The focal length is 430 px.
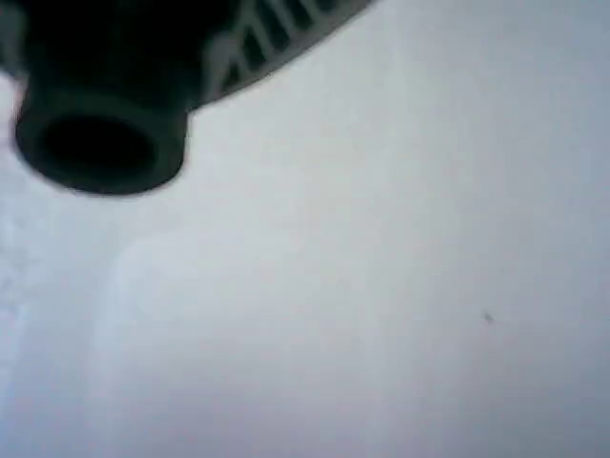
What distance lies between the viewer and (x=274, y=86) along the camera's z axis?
0.190 meters

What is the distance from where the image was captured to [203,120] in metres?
0.197

